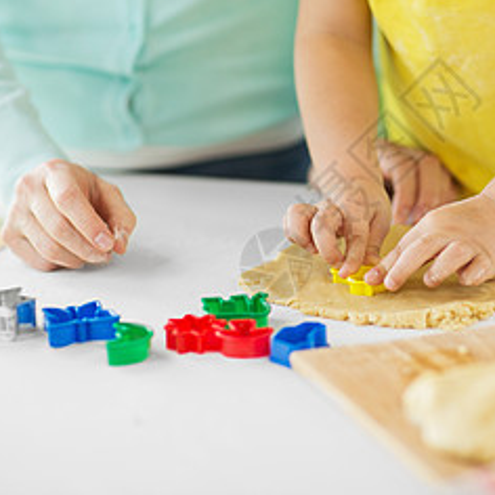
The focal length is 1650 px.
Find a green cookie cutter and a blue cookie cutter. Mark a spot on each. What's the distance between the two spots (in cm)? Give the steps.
Green cookie cutter: at (240, 307), depth: about 122.0 cm
Blue cookie cutter: at (78, 324), depth: about 118.4 cm
Gap across the image: about 11.4 cm
Depth gap = 122.0 - 118.4 = 3.6 cm
Distance = sqrt(gap across the image^2 + depth gap^2) = sqrt(11.4^2 + 3.6^2) = 12.0 cm
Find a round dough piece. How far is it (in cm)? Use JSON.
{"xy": [382, 307], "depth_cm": 123.7}
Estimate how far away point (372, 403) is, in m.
1.04
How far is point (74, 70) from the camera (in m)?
1.70
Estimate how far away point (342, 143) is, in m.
1.49
